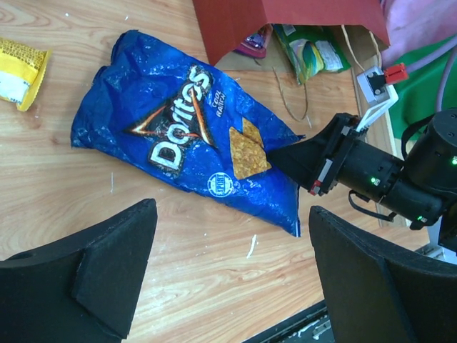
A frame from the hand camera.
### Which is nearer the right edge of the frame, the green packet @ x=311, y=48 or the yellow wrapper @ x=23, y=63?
the green packet

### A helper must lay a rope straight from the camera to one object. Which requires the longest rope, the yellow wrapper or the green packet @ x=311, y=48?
the green packet

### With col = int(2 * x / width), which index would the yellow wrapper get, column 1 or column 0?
column 0

